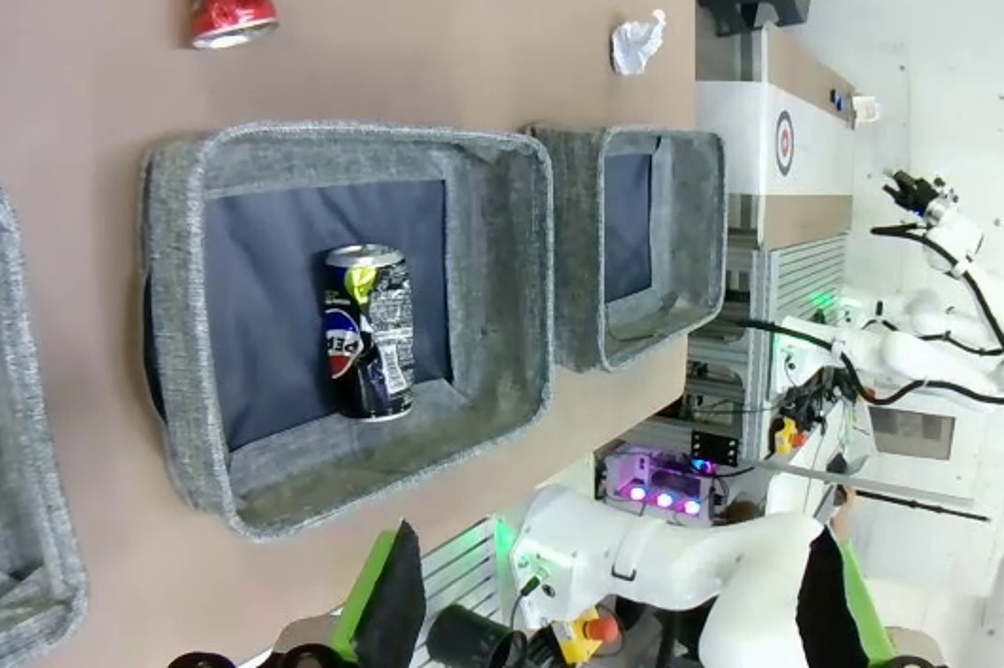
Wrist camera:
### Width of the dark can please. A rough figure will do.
It measures about 59mm.

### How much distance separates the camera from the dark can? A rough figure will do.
About 431mm from the camera.

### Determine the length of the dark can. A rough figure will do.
It comes to about 115mm.

